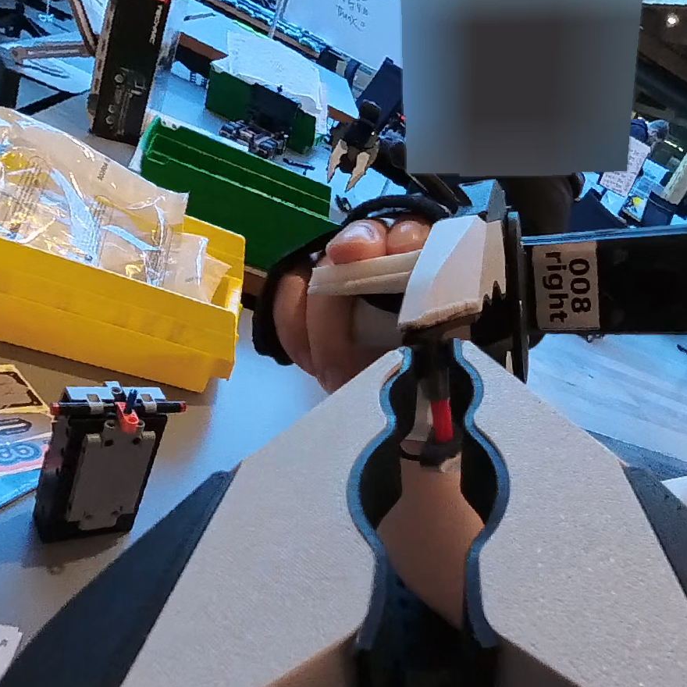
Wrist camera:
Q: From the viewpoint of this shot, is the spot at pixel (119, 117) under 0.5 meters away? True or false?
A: false
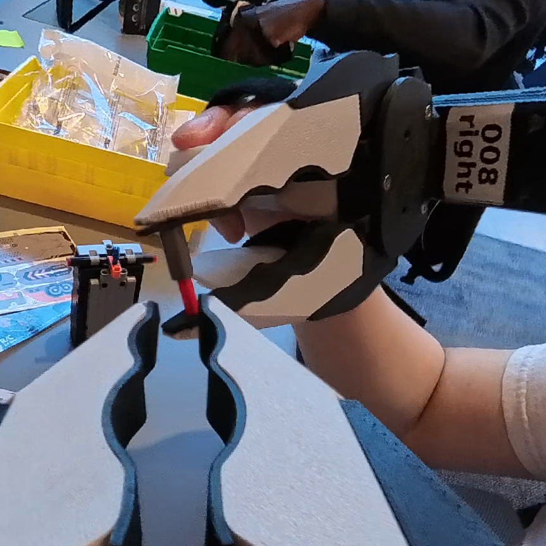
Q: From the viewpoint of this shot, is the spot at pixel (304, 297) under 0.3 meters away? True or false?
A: true
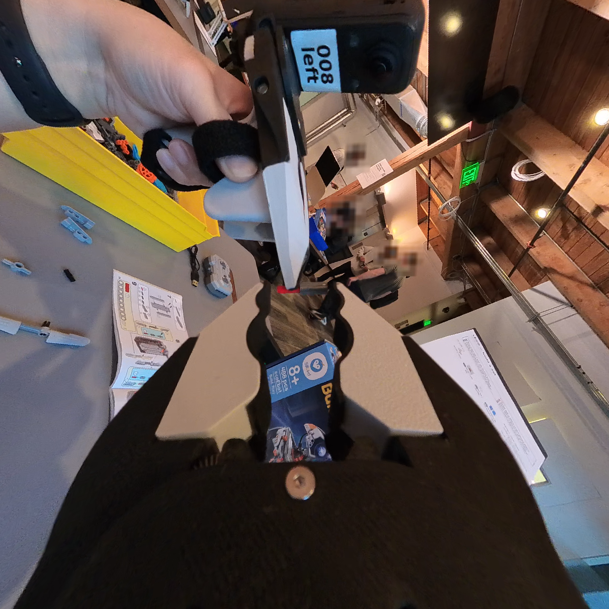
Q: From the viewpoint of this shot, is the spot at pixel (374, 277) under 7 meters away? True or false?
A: true
